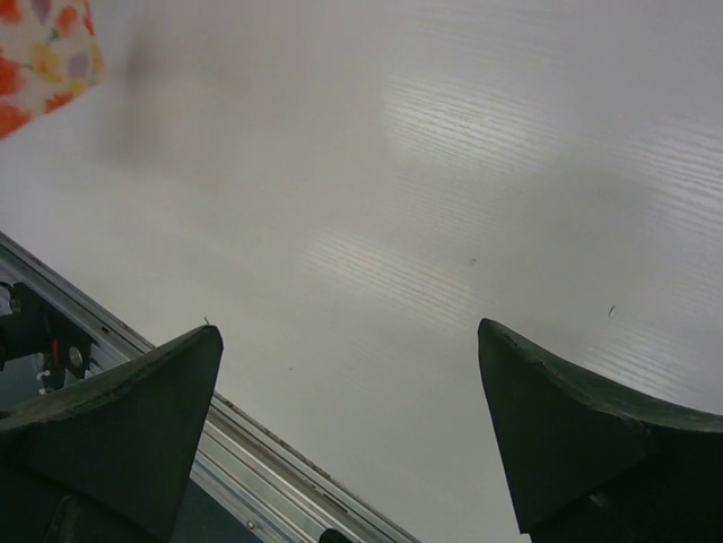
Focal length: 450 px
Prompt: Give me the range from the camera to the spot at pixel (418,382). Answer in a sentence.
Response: The spot at pixel (418,382) appears at a camera distance of 13.7 in.

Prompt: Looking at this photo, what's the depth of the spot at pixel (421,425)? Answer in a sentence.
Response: The distance from the camera to the spot at pixel (421,425) is 13.9 in.

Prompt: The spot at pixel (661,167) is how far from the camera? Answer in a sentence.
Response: Relative to the camera, the spot at pixel (661,167) sits at a depth of 10.0 in.

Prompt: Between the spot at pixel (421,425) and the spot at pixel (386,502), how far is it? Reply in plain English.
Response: Straight-line distance, the spot at pixel (386,502) to the spot at pixel (421,425): 3.3 in.

